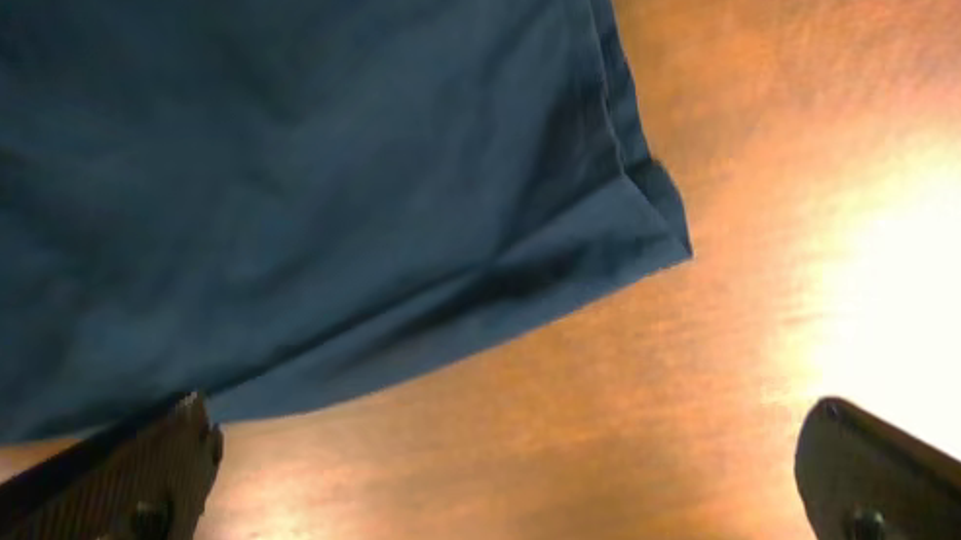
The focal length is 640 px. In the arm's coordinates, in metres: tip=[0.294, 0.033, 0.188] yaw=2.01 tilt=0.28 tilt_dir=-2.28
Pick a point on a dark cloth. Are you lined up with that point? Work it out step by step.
Dark cloth: pixel (273, 170)
Where the gripper would land: (556, 204)
Error right in the image ≈ -0.130 m
Error up in the image ≈ 0.010 m
Image right, in the arm's axes = (cos(yaw), sin(yaw)) = (cos(2.01), sin(2.01)) = (-0.425, 0.905)
Image up, in the arm's axes = (-sin(yaw), cos(yaw)) = (-0.905, -0.425)
Move = error right × image right + error up × image up = -0.130 × (-0.425, 0.905) + 0.010 × (-0.905, -0.425) = (0.046, -0.122) m
Goal = tip + move = (0.294, 0.033) + (0.046, -0.122) = (0.340, -0.089) m
Distance to move = √(0.046² + (-0.122)²) = 0.130 m
Lined up (within 0.02 m)? 0.130 ≥ 0.02, so no
